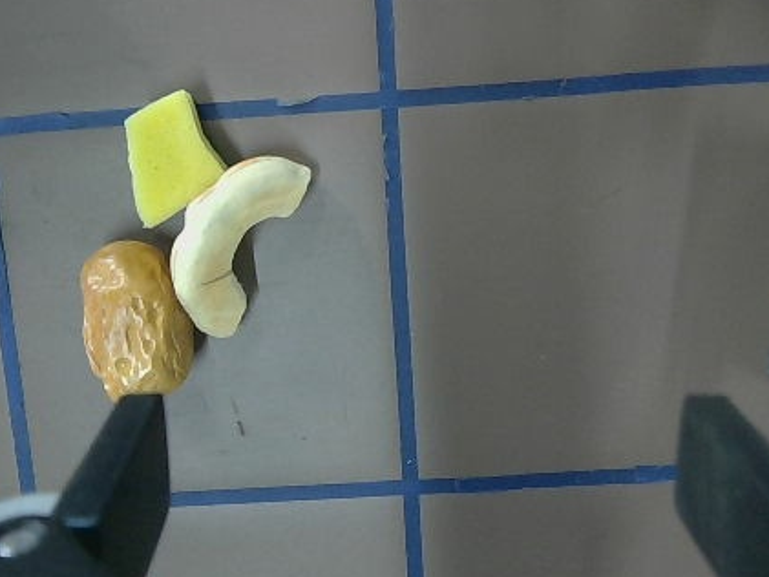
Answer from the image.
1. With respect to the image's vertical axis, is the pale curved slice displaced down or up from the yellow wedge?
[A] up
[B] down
[B]
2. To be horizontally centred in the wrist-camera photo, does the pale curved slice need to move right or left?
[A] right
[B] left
[A]
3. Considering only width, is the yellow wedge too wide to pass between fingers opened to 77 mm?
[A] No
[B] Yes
[A]
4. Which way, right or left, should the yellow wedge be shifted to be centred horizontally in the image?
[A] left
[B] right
[B]
